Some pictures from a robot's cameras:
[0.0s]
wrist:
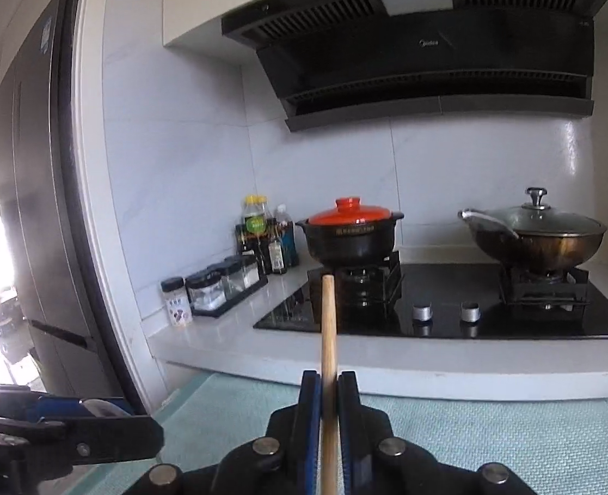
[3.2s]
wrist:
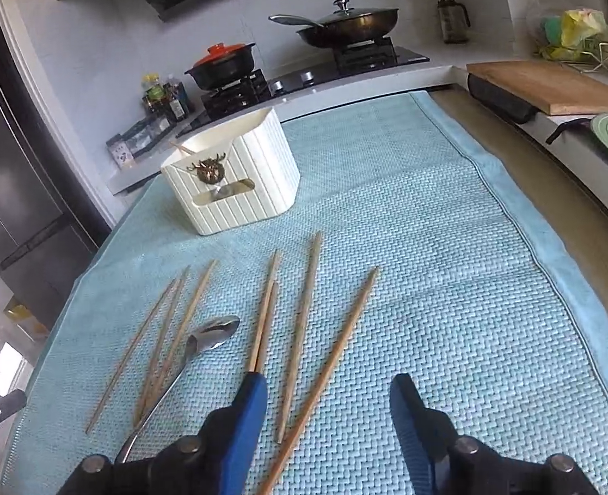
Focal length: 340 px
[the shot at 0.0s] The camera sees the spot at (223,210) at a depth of 100.1 centimetres.
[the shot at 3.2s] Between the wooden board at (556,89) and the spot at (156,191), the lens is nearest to the wooden board at (556,89).
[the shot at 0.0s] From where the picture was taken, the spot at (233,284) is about 85.4 centimetres away.
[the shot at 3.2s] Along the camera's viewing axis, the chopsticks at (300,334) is 28.6 centimetres out.
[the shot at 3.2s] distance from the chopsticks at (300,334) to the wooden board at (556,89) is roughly 51.4 centimetres
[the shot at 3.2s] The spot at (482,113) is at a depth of 54.6 centimetres.
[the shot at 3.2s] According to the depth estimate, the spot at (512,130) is 46.3 centimetres from the camera.
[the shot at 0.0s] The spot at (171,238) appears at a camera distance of 80.4 centimetres.
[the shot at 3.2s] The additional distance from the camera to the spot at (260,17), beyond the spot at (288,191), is 63.9 centimetres.
